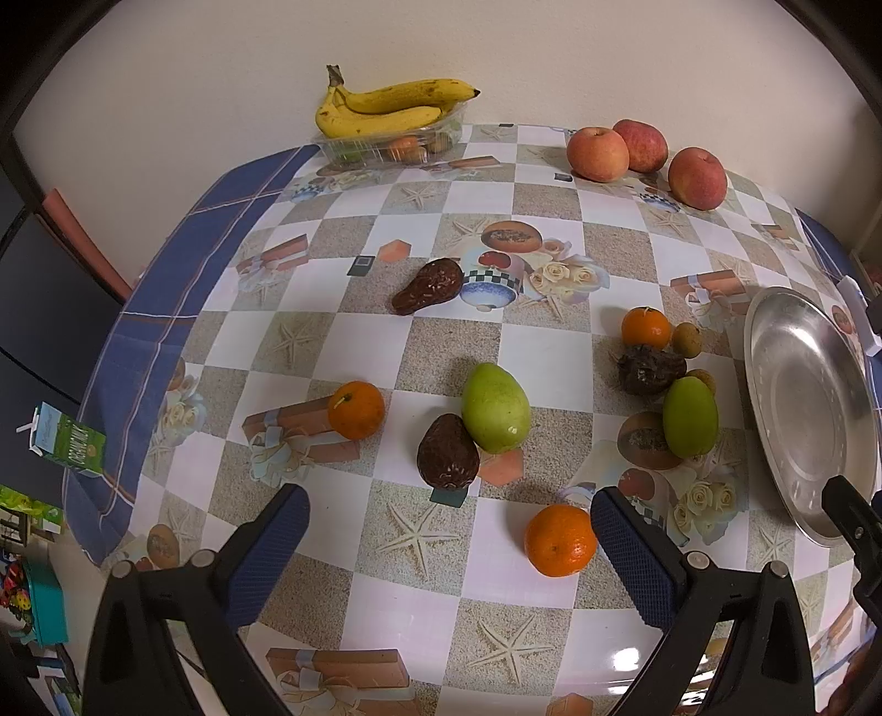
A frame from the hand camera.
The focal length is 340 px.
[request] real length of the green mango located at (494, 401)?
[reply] Around 5.1 centimetres
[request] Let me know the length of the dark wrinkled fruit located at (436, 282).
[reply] Around 5.2 centimetres
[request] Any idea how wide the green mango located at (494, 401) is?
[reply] Around 3.6 centimetres
